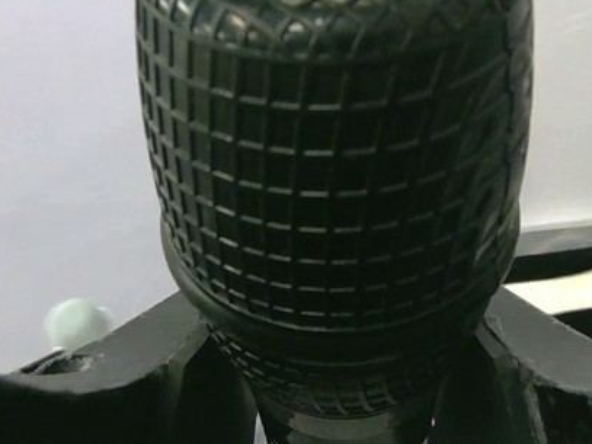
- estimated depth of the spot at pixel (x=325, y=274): 6.1 centimeters.
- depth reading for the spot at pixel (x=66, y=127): 79.2 centimeters.
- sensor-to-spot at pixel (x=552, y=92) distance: 67.4 centimeters.
